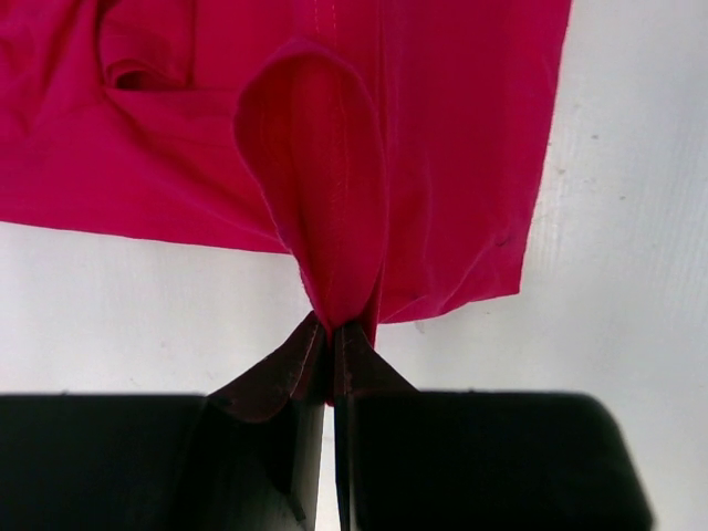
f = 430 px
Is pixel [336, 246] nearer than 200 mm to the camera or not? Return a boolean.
True
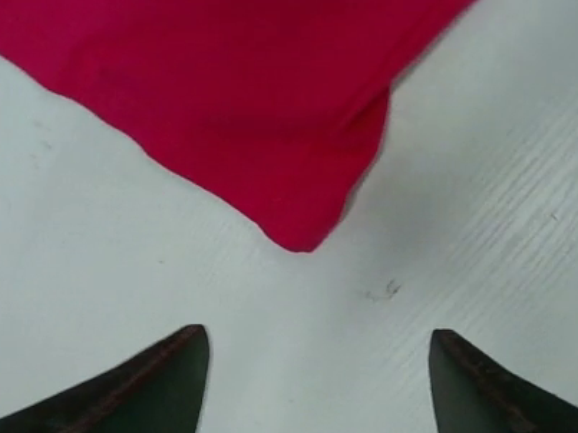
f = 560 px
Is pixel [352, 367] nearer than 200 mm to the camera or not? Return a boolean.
False
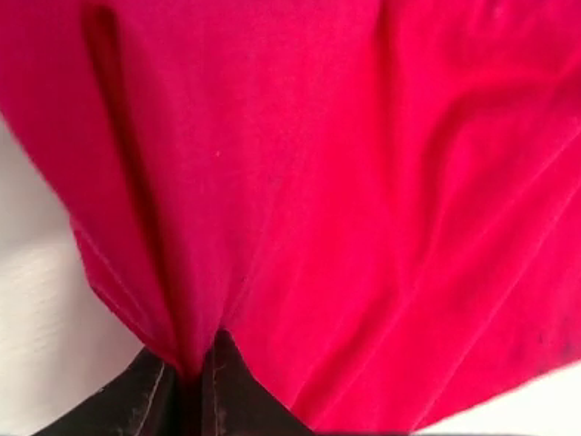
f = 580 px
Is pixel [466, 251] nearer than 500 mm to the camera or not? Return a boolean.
True
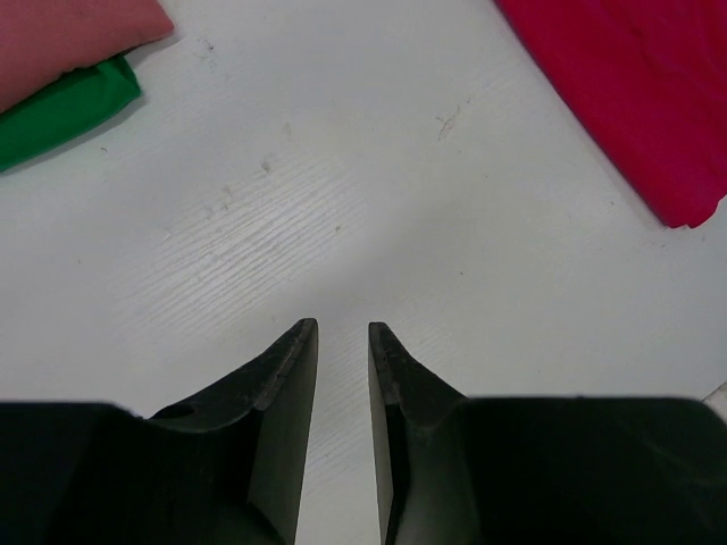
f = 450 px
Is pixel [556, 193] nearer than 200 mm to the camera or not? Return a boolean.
False
